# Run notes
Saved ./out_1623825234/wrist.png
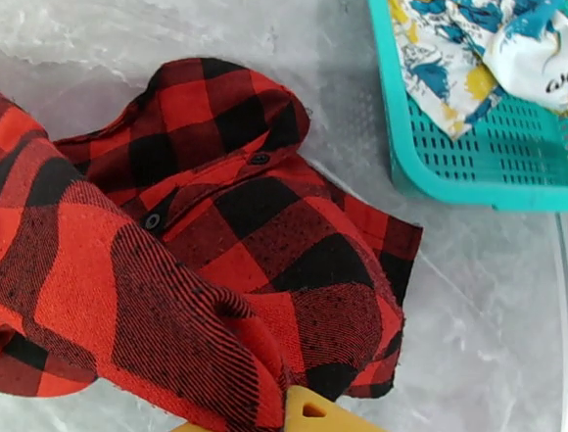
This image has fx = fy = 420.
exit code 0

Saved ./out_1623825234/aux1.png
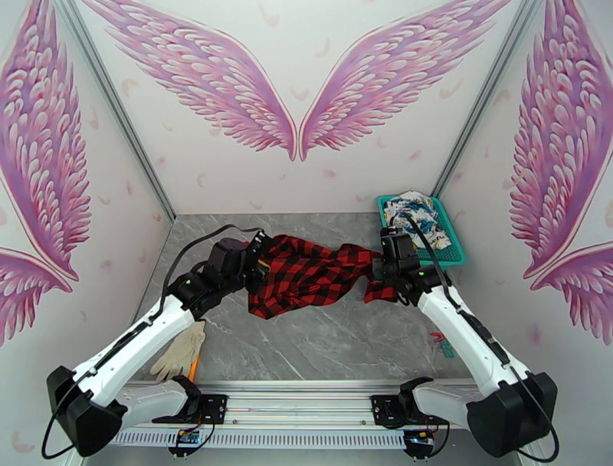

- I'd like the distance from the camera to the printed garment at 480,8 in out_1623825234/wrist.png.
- Roughly 319 mm
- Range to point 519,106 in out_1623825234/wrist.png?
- Roughly 354 mm
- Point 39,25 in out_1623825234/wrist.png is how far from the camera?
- Roughly 344 mm
